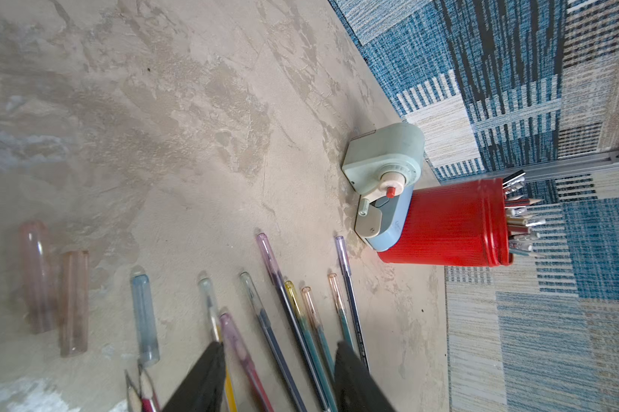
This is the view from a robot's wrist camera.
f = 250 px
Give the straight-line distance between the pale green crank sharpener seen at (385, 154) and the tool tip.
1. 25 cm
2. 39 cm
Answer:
1
